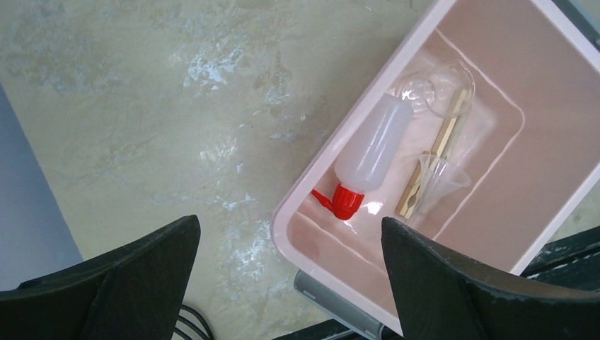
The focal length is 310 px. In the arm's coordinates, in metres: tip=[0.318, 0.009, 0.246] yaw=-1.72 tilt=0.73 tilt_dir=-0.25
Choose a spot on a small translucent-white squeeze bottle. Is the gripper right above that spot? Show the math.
Small translucent-white squeeze bottle: pixel (363, 162)
Where the gripper would land: (279, 169)
Error right in the image ≈ 0.091 m
Error up in the image ≈ 0.014 m
Image right, in the arm's axes = (cos(yaw), sin(yaw)) = (cos(-1.72), sin(-1.72)) = (-0.149, -0.989)
Image up, in the arm's axes = (-sin(yaw), cos(yaw)) = (0.989, -0.149)
Move = error right · image right + error up · image up = 0.091 · (-0.149, -0.989) + 0.014 · (0.989, -0.149) = (0.000, -0.092) m
New position = tip + move = (0.318, 0.009) + (0.000, -0.092) = (0.318, -0.083) m
Distance to move = √(0.000² + (-0.092)²) = 0.092 m
Lined up (within 0.02 m)? 0.092 ≥ 0.02, so no
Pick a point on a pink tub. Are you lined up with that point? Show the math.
Pink tub: pixel (530, 58)
Where the gripper would land: (279, 169)
Error right in the image ≈ 0.235 m
Error up in the image ≈ 0.118 m
Image right, in the arm's axes = (cos(yaw), sin(yaw)) = (cos(-1.72), sin(-1.72)) = (-0.149, -0.989)
Image up, in the arm's axes = (-sin(yaw), cos(yaw)) = (0.989, -0.149)
Move = error right · image right + error up · image up = 0.235 · (-0.149, -0.989) + 0.118 · (0.989, -0.149) = (0.082, -0.250) m
New position = tip + move = (0.318, 0.009) + (0.082, -0.250) = (0.400, -0.241) m
Distance to move = √(0.082² + (-0.250)²) = 0.263 m
Lined up (within 0.02 m)? 0.263 ≥ 0.02, so no
